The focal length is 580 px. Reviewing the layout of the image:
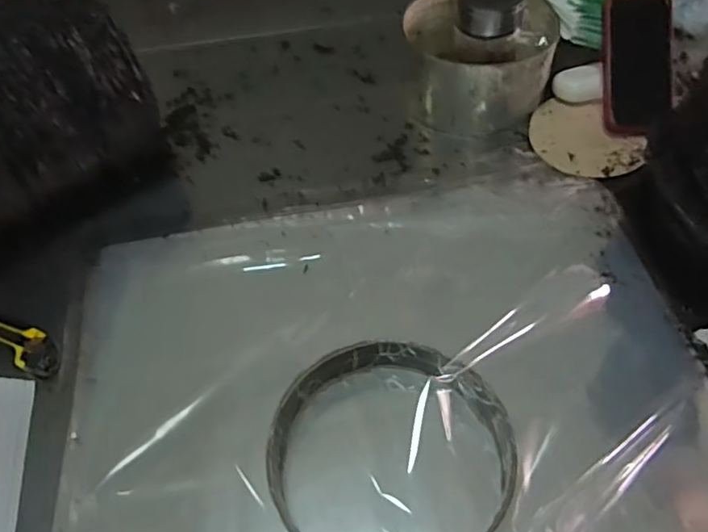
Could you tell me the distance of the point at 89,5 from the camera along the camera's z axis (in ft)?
1.93

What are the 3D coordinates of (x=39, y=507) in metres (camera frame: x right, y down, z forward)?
(-0.264, 0.203, 0.468)

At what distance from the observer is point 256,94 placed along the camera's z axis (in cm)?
82.1

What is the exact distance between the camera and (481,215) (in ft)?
2.08

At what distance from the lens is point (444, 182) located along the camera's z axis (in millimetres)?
686

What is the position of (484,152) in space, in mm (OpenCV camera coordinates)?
(159, -138, 719)

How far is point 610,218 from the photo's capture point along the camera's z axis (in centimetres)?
61.7

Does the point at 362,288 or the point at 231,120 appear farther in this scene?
the point at 231,120

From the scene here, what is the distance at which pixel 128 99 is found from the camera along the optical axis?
2.016 ft

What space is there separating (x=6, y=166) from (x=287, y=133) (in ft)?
1.08

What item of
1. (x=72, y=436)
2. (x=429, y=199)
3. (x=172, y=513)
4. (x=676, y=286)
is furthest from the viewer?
(x=429, y=199)

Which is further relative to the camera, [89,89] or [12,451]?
[89,89]

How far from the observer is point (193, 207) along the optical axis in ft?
2.25

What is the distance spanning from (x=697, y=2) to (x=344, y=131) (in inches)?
21.56

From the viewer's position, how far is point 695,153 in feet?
1.67

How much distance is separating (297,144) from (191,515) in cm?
46.6

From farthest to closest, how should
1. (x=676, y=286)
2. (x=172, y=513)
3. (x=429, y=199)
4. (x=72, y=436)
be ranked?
(x=429, y=199) → (x=676, y=286) → (x=72, y=436) → (x=172, y=513)

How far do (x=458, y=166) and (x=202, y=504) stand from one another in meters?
0.47

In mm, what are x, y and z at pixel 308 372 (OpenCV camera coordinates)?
(-38, 89, 478)

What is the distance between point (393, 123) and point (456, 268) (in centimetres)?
26.4

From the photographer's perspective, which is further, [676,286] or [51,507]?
[676,286]

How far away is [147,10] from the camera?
106.9 centimetres

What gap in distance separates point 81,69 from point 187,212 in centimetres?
18.4
